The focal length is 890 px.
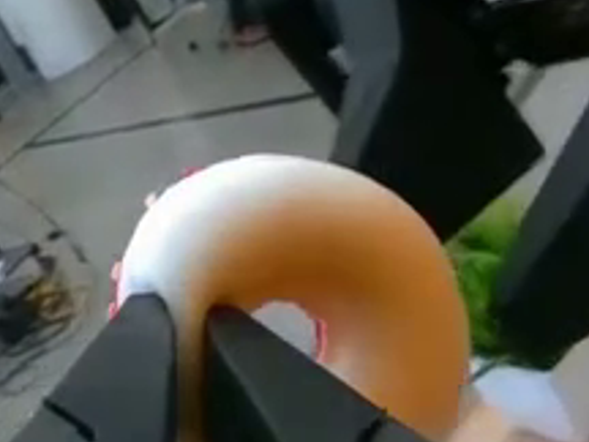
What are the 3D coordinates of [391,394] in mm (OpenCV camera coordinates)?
(11, 22, 116)

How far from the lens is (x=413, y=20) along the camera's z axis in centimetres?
18.6

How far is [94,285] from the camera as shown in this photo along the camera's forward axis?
11.804ft

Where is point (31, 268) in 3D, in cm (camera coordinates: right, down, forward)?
(-120.0, 22.1, 389.6)

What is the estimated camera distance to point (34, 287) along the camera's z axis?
376.7 cm

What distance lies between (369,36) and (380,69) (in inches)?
0.49

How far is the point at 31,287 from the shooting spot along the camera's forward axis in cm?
376.4

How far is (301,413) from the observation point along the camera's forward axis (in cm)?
7.8

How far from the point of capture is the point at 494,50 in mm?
197

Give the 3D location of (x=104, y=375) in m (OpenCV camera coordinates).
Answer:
(-0.018, 0.014, 0.081)

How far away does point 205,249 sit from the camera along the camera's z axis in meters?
0.108

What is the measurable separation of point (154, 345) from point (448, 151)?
10.6cm

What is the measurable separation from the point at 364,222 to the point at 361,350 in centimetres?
1.6

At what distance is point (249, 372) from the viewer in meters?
0.086

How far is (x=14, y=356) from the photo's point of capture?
341.3 centimetres
